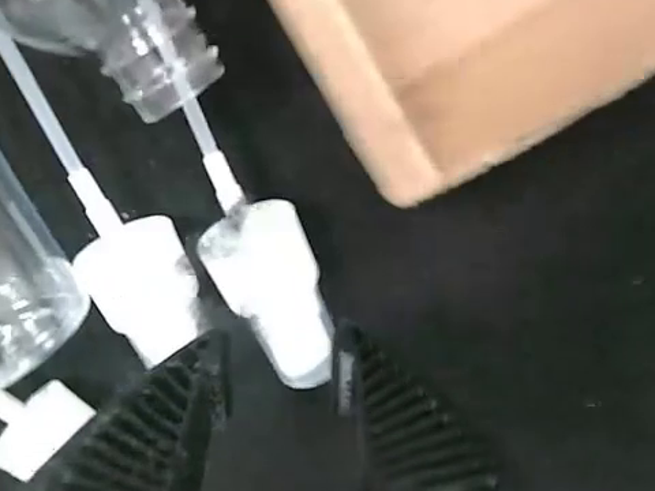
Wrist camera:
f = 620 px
1. Please report the distance between the lens and the surface at [512, 441].
7.1 inches
2. How far apart, point to point, are the surface at [214, 450] and the surface at [130, 139]?
3.5 inches
3. distance from the surface at [318, 132] to the surface at [258, 36]?
1.0 inches
4. Range to the surface at [258, 36]?
5.2 inches
5. Find out if the surface at [214, 450] is farther than 2.7 inches from the camera
Write 1 for yes and 0 for no.
1
6. Tell me how far into the scene the surface at [318, 132] sits, measured from the camera.
5.6 inches
